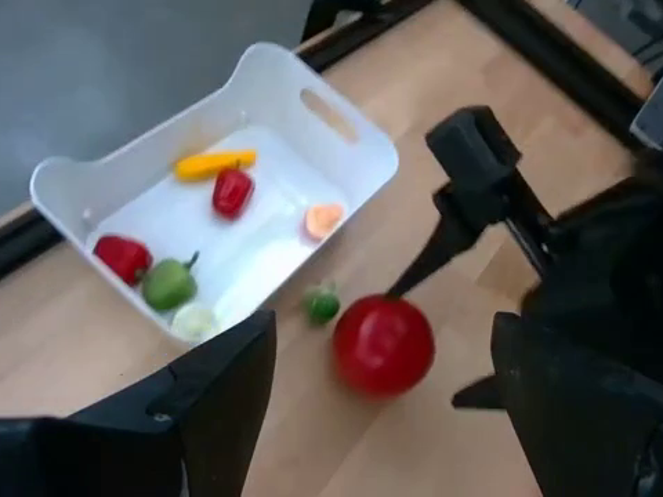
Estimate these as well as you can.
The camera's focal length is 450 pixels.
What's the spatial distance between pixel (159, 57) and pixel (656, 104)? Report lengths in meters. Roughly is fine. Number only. 1.30
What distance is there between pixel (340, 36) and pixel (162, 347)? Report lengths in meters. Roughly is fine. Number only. 0.34
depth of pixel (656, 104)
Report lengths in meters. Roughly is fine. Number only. 0.55
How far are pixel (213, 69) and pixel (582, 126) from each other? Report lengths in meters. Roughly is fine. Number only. 1.17
